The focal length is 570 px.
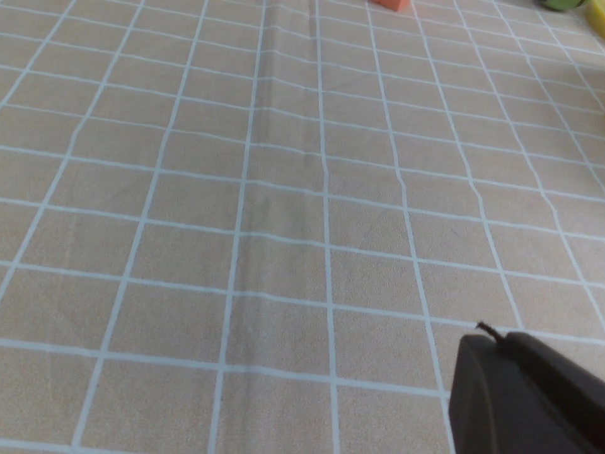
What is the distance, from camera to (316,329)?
258 millimetres

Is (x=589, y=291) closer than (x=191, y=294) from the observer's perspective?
No

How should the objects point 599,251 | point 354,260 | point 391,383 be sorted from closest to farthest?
1. point 391,383
2. point 354,260
3. point 599,251

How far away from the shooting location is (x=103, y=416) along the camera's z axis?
205 millimetres

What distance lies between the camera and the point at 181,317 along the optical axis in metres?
0.245

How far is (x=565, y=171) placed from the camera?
0.413 m

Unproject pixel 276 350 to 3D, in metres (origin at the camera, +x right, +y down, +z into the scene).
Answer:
(-0.011, 0.053, 0.244)

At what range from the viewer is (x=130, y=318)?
0.782 ft

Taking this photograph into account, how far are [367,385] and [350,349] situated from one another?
0.061 feet

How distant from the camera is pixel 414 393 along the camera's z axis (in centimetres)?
24.5

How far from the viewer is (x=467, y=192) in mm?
367

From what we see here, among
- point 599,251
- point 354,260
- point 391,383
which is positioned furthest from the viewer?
point 599,251

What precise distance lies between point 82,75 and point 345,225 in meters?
0.200

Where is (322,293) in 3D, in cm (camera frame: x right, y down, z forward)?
(1.0, 3.2, 27.5)

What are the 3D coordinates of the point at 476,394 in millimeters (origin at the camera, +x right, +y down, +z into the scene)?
(30, 29, 101)

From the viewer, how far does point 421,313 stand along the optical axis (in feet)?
0.919

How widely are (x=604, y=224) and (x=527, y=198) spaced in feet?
0.162

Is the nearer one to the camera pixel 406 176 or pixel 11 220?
pixel 11 220

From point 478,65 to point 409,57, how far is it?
6.5cm

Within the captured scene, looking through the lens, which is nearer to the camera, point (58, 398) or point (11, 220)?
point (58, 398)

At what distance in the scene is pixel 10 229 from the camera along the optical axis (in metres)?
0.260

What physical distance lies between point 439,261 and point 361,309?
0.064 meters

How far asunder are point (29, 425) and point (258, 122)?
9.19 inches
